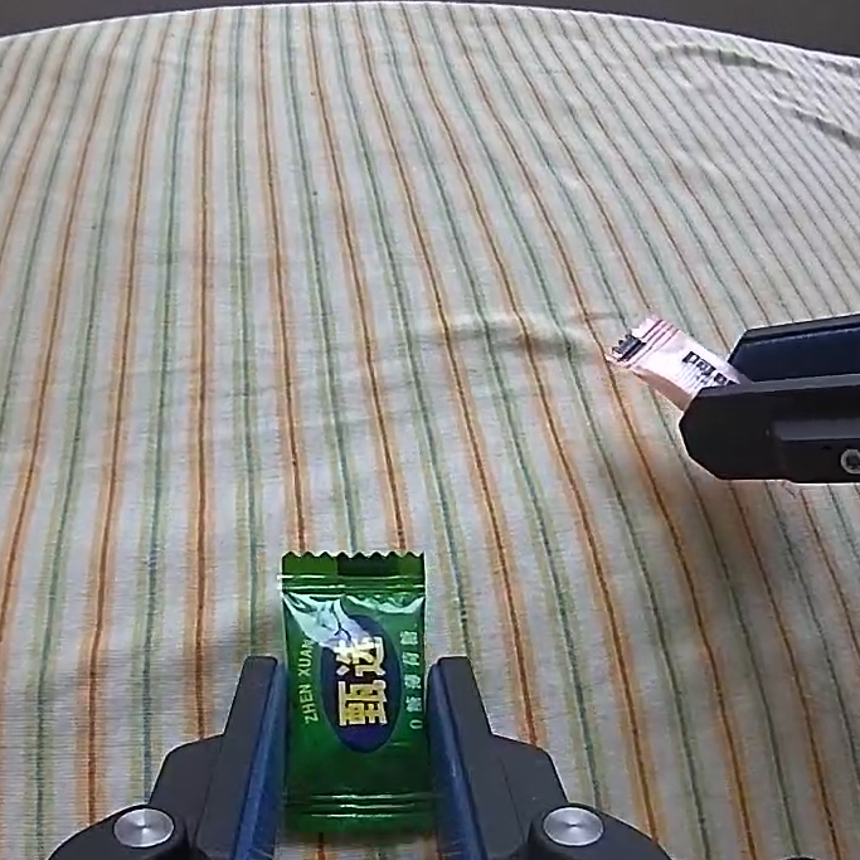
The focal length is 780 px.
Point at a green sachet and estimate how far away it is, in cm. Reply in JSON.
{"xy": [354, 612], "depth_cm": 11.9}
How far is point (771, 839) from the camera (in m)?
0.11
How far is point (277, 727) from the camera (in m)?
0.10
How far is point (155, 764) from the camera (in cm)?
11.8
